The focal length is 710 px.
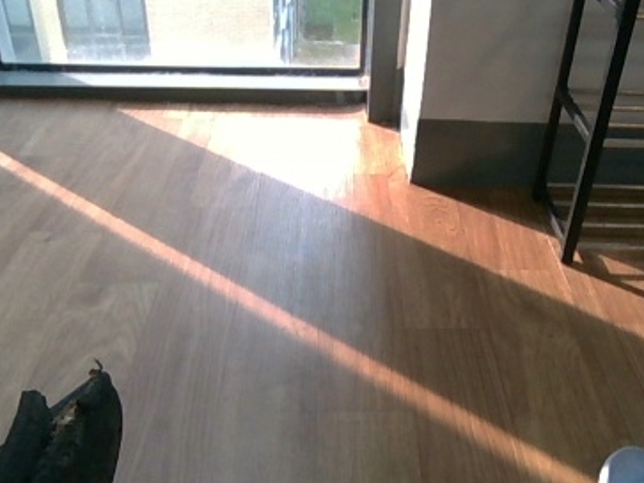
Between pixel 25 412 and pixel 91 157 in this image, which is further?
pixel 91 157

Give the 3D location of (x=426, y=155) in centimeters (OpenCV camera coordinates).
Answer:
(17.1, -14.1, 115.8)

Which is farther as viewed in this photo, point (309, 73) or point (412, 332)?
point (309, 73)

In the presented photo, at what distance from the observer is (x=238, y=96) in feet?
4.87

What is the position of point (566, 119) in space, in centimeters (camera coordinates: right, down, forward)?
(39.4, -19.5, 112.9)

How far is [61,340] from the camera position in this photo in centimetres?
84.7

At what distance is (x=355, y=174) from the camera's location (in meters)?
1.21

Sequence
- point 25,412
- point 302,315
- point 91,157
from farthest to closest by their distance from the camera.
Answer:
point 91,157 → point 302,315 → point 25,412

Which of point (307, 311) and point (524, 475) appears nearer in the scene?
point (524, 475)

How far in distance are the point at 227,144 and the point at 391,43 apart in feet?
1.17

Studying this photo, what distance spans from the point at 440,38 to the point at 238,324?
52.4 centimetres

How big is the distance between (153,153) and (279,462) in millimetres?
732

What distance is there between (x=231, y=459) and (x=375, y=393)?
0.17 meters

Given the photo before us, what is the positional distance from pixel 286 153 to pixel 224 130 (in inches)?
6.14

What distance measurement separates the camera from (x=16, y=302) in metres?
0.91

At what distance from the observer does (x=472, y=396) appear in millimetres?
766

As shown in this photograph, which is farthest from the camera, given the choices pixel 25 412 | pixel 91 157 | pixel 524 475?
pixel 91 157

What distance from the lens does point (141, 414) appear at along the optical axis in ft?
2.45

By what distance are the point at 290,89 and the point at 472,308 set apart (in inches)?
29.53

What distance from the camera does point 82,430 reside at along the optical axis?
87 mm

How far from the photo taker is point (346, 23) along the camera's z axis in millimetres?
1510

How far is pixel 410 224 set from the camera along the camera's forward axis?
1.06m

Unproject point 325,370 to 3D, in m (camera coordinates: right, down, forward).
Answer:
(0.004, 0.145, 0.801)
